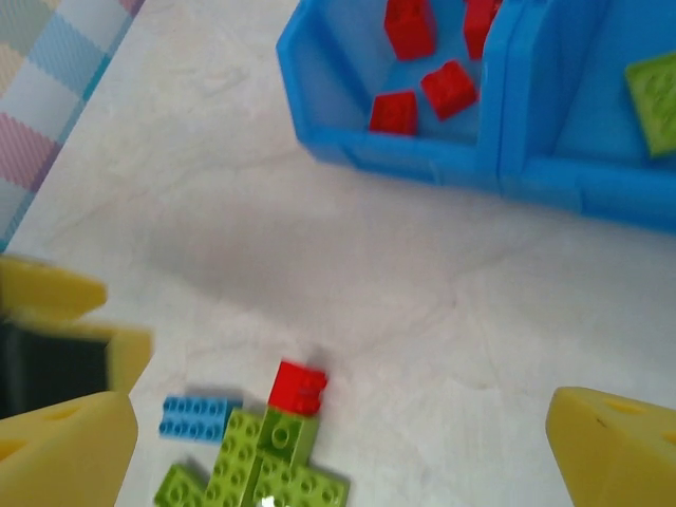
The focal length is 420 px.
Prompt: Would nudging the lime green brick located at (651,78) leftward in the camera's view give it more room from the small light blue brick located at (191,417)?
Response: no

Prompt: Which direction, right or left in the image, do you nudge the lime green brick located at (651,78) to move it farther from the small light blue brick located at (191,417)?
Response: right

